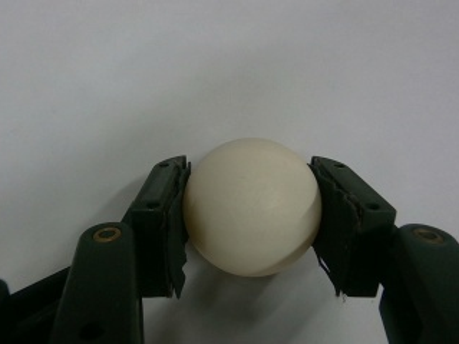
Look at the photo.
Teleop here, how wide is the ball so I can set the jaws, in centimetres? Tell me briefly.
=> Just about 3.3 cm.
